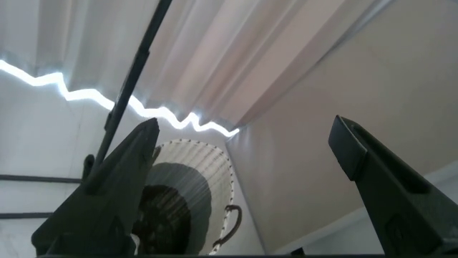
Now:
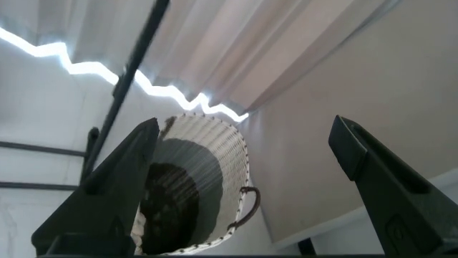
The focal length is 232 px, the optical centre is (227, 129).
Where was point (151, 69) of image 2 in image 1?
[143, 93]
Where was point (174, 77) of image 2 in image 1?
[165, 99]
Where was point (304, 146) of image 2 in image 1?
[291, 159]
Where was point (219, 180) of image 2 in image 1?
[208, 199]
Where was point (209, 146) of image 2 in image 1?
[197, 167]
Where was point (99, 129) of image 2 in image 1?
[95, 155]
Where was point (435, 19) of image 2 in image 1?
[402, 40]
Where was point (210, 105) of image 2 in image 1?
[200, 124]
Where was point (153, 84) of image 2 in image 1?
[145, 107]
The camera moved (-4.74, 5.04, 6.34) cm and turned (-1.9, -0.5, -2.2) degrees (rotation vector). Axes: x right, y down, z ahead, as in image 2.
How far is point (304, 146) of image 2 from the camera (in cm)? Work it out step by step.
In image 1: (291, 159)
Lens distortion: small
Without the rotation = (291, 159) rotated by (1.9, 0.5, 2.2) degrees = (292, 154)
Parallax in x = 292 - 304 = -12 px
Pixels from centre = 292 - 227 = 65 px
Depth = (focal length * move right - pixels from centre * move ahead) / parallax = (232 * (-4.74) - 65 * 6.34) / (-12) = (-1099.68 - 412.1) / (-12) = -1511.78 / (-12) = 126.0 cm
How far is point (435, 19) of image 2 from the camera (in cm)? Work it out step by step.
In image 1: (402, 40)
Lens distortion: too large to triangulate
Depth: about 93.8 cm
